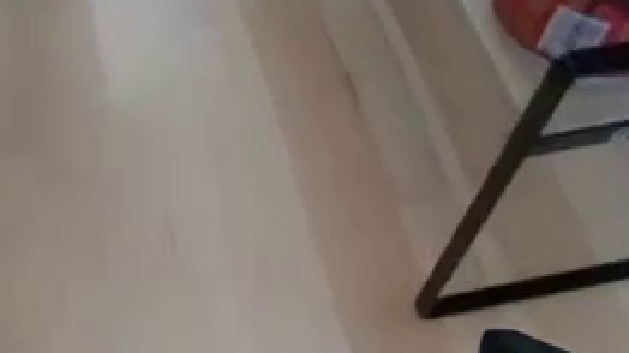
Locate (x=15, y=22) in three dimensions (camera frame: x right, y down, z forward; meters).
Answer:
(-0.191, -0.100, 0.486)

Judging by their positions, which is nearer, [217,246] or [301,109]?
[217,246]

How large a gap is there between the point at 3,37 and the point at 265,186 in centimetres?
19.6

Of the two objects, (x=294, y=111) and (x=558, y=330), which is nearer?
(x=558, y=330)

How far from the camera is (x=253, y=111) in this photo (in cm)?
47.1

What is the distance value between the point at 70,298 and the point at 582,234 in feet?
0.900

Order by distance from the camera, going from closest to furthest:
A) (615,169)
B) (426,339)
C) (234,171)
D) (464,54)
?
(426,339) → (234,171) → (615,169) → (464,54)

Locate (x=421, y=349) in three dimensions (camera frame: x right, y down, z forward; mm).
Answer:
(51, 86, 400)

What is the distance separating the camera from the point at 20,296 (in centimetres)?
38.0

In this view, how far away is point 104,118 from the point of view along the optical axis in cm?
45.2

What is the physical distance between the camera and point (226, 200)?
433 mm

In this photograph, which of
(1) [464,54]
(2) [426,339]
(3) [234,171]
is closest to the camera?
(2) [426,339]

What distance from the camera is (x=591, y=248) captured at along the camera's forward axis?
0.449m

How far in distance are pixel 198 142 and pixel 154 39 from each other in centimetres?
8.5

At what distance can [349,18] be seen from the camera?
52.4cm

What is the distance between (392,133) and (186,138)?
0.119 meters

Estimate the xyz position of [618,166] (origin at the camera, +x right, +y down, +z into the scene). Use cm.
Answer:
(16.6, -0.4, 48.4)

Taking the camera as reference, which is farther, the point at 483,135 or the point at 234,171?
the point at 483,135

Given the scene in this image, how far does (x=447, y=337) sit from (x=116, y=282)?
169 mm

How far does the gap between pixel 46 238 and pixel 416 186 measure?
0.676 feet

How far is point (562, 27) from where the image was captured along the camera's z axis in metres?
0.287

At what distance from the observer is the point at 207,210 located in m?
0.427

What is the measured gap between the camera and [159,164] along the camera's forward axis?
0.440 m
